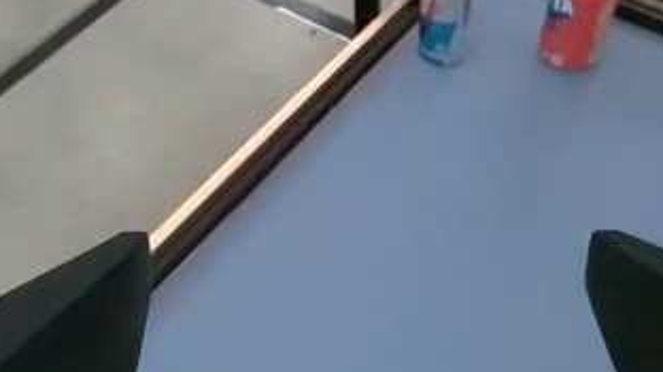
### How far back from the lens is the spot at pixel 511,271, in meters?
0.612 m

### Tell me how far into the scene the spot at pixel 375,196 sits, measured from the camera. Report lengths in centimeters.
66.4 cm

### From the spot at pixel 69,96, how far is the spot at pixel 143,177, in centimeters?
40.5 cm

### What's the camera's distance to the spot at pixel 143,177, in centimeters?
174.5 cm

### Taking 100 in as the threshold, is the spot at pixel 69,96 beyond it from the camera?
no

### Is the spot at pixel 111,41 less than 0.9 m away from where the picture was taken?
no

